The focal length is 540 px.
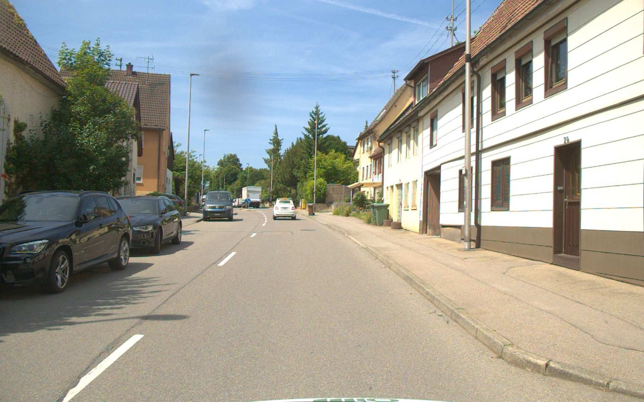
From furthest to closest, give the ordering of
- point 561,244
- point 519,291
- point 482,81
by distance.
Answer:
point 482,81, point 561,244, point 519,291

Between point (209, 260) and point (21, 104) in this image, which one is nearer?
point (209, 260)

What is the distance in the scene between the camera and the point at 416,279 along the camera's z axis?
31.7 ft

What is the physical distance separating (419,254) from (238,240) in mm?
7729

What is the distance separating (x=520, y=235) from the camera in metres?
12.4

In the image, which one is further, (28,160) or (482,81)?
(28,160)

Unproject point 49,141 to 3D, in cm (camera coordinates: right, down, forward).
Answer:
(-946, -182, 1843)

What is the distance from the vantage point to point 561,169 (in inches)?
426

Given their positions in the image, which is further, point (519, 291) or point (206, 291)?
point (206, 291)

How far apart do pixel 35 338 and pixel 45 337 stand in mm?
100

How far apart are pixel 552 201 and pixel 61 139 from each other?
1543 cm

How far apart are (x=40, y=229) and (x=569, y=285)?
26.8 feet

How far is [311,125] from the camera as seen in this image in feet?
235

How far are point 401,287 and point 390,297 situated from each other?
3.21ft

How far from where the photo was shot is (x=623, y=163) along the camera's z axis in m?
8.78

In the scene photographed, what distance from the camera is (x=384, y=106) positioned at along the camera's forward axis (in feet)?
176

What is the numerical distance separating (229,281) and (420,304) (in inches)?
142

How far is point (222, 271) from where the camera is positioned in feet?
36.4

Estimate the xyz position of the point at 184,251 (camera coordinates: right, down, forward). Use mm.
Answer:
(-3949, 1410, 14955)

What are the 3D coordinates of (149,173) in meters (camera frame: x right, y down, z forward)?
(-15.32, -2.04, 46.53)

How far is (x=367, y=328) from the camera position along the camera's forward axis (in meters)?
6.48

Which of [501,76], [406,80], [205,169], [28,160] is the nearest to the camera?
[501,76]

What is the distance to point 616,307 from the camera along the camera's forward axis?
687 centimetres
